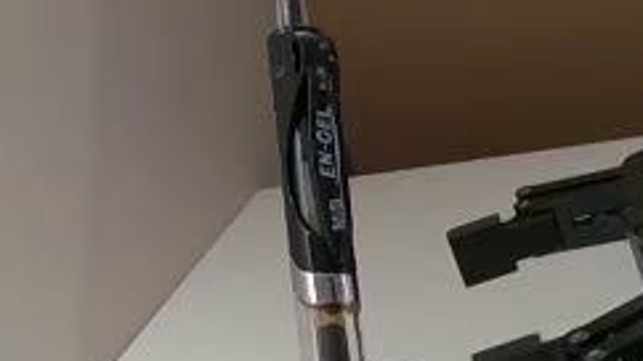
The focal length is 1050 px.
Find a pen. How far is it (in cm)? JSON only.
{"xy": [301, 54], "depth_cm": 19.8}
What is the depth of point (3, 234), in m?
0.621
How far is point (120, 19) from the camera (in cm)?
74.9
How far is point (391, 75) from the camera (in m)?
0.917
